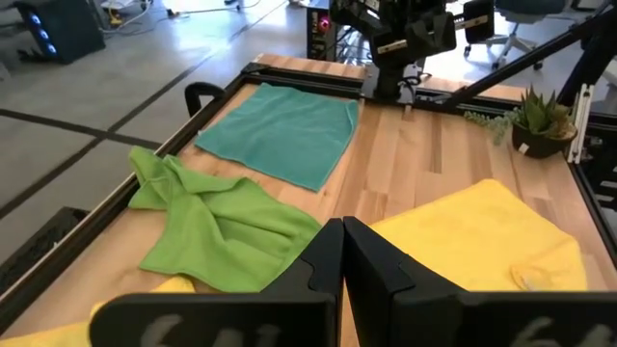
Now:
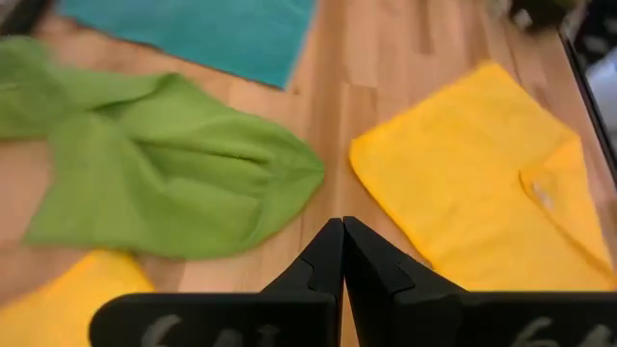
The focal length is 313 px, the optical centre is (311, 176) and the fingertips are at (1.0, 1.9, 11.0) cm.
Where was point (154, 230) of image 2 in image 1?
[212, 268]
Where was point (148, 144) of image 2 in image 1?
[220, 217]
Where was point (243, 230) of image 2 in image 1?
[266, 279]
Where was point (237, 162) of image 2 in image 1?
[273, 234]
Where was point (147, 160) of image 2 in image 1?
[217, 226]
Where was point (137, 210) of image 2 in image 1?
[204, 254]
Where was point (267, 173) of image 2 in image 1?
[290, 243]
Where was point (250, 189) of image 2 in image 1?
[277, 252]
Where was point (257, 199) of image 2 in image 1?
[280, 259]
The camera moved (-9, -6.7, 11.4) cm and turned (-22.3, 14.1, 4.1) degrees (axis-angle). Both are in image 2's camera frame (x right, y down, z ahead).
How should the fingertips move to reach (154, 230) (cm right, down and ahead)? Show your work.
Match in image 1: (212, 268)
Lens distortion: small
Corrected for the turn = (212, 268) rotated by (22.3, -14.1, -4.1) degrees = (127, 156)
Parallax in y = 156 − 230 = -74 px
Pixels from centre = 156 − 176 = -20 px
Depth = (focal length × move down − pixels from centre × move ahead) / parallax = (313 × (-6.7) − (-20) × 11.4) / (-74) = (-2097.1 − (-228)) / (-74) = -1869.1 / (-74) = 25.3 cm
Right of the camera = (x − centre x) × depth / focal length = (154 − 311) × 25.3 / 313 = -12.7 cm
Down from the camera = (y − centre y) × depth / focal length = (230 − 176) × 25.3 / 313 = 4.4 cm
From the fingertips = (right, down, depth) − fingertips = (-12.7, 4.4, 25.3) − (1.0, 1.9, 11.0) = (-13.7, 2.5, 14.3) cm
Between the fingers? no
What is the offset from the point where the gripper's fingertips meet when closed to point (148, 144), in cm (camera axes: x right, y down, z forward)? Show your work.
Match in image 1: (220, 217)
Lens distortion: small
Corrected for the turn = (220, 217) rotated by (22.3, -14.1, -4.1) degrees = (123, 101)
Parallax in y = 101 − 144 = -43 px
Pixels from centre = 101 − 176 = -75 px
Depth = (focal length × move down − pixels from centre × move ahead) / parallax = (313 × (-6.7) − (-75) × 11.4) / (-43) = (-2097.1 − (-855)) / (-43) = -1242.1 / (-43) = 28.9 cm
Right of the camera = (x − centre x) × depth / focal length = (148 − 311) × 28.9 / 313 = -15.1 cm
Down from the camera = (y − centre y) × depth / focal length = (144 − 176) × 28.9 / 313 = -3.0 cm
From the fingertips = (right, down, depth) − fingertips = (-15.1, -3.0, 28.9) − (1.0, 1.9, 11.0) = (-16.1, -4.9, 17.9) cm
Between the fingers? no
